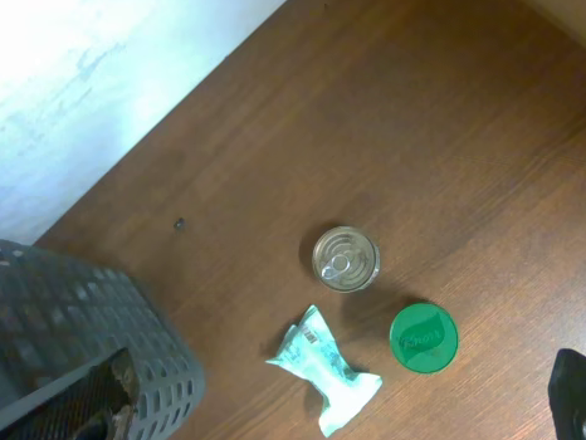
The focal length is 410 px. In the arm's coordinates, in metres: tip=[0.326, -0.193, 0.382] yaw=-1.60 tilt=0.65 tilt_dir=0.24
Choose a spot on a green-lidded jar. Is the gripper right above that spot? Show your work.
Green-lidded jar: pixel (423, 335)
Spot straight below the gripper: (413, 317)
Gap right in the image ~ 0.009 m
Gap up in the image ~ -0.016 m
Image right, in the arm's axes = (cos(yaw), sin(yaw)) = (cos(-1.60), sin(-1.60)) = (-0.029, -1.000)
Image up, in the arm's axes = (-sin(yaw), cos(yaw)) = (1.000, -0.029)
Move = gap right * image right + gap up * image up = 0.009 * (-0.029, -1.000) + (-0.016) * (1.000, -0.029) = (-0.016, -0.009) m
Target = tip + move = (0.326, -0.193) + (-0.016, -0.009) = (0.310, -0.202) m
Distance to move = sqrt((-0.016)**2 + (-0.009)**2) = 0.018 m
Lined up (within 0.02 m)? 0.018 < 0.02, so yes
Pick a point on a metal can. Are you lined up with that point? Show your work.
Metal can: pixel (345, 250)
Spot straight below the gripper: (413, 317)
Gap right in the image ~ -0.078 m
Gap up in the image ~ 0.073 m
Image right, in the arm's axes = (cos(yaw), sin(yaw)) = (cos(-1.60), sin(-1.60)) = (-0.029, -1.000)
Image up, in the arm's axes = (-sin(yaw), cos(yaw)) = (1.000, -0.029)
Move = gap right * image right + gap up * image up = -0.078 * (-0.029, -1.000) + 0.073 * (1.000, -0.029) = (0.075, 0.076) m
Target = tip + move = (0.326, -0.193) + (0.075, 0.076) = (0.401, -0.117) m
Distance to move = sqrt(0.075**2 + 0.076**2) = 0.107 m
Lined up (within 0.02 m)? 0.107 >= 0.02, so no
